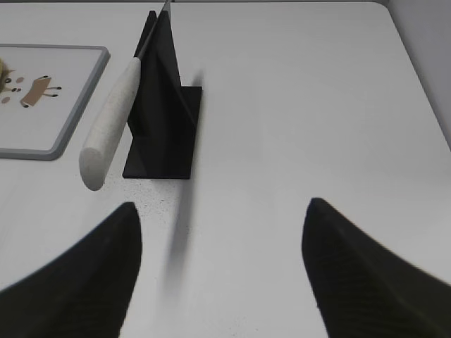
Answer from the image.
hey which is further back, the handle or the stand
the stand
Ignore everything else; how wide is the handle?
0.021 meters
